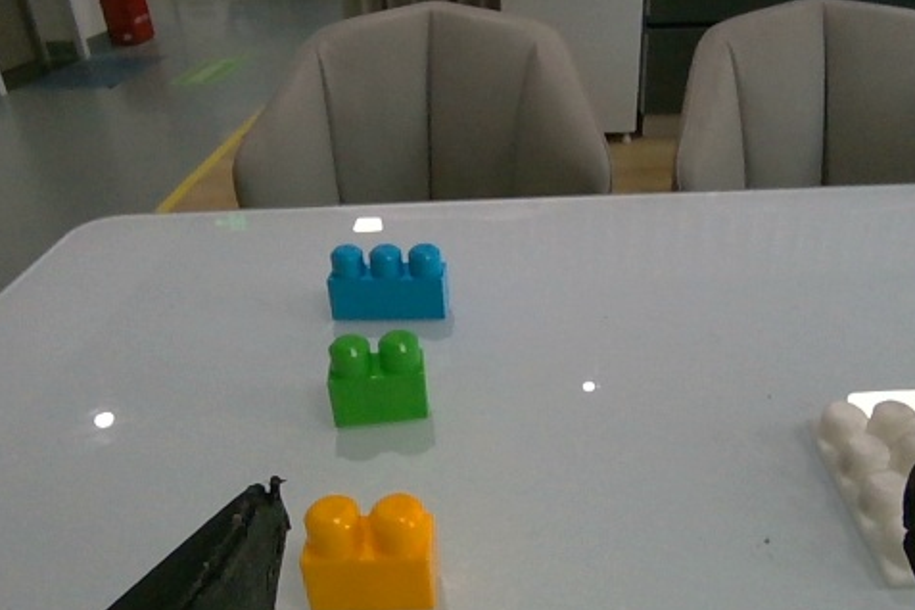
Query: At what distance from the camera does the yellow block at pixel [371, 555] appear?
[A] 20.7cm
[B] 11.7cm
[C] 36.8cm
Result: C
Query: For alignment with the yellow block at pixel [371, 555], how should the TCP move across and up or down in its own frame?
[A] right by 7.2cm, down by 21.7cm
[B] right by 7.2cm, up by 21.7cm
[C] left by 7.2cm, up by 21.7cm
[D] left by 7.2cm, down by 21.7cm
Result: D
